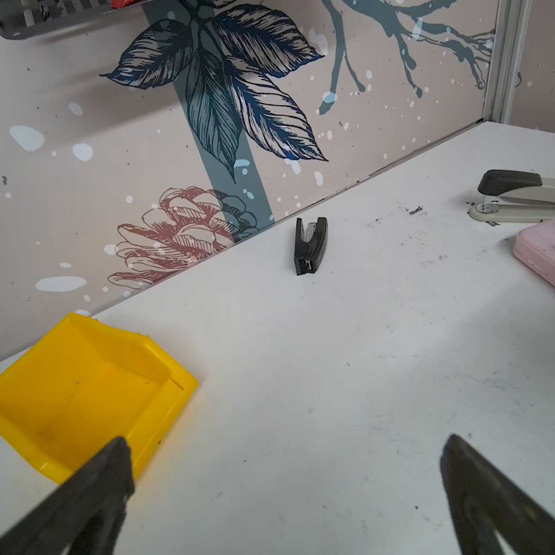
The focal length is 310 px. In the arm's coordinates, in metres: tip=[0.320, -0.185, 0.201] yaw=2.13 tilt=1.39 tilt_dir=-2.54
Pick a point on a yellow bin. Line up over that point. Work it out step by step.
Yellow bin: at (72, 394)
Where the gripper would land: below the image
Offset right in the image ≈ -0.300 m
Offset up in the image ≈ 0.176 m
Image right, in the arm's axes = (cos(yaw), sin(yaw)) = (cos(2.13), sin(2.13)) = (-0.531, 0.848)
Image up, in the arm's axes = (-sin(yaw), cos(yaw)) = (-0.848, -0.531)
Move = offset right × image right + offset up × image up = -0.300 × (-0.531, 0.848) + 0.176 × (-0.848, -0.531) = (0.010, -0.348) m
Goal = tip + move = (0.320, -0.185) + (0.010, -0.348) = (0.330, -0.533) m
Distance to move = √(0.010² + (-0.348)²) = 0.348 m
Lined up to begin with (within 0.02 m)? 0.348 ≥ 0.02, so no
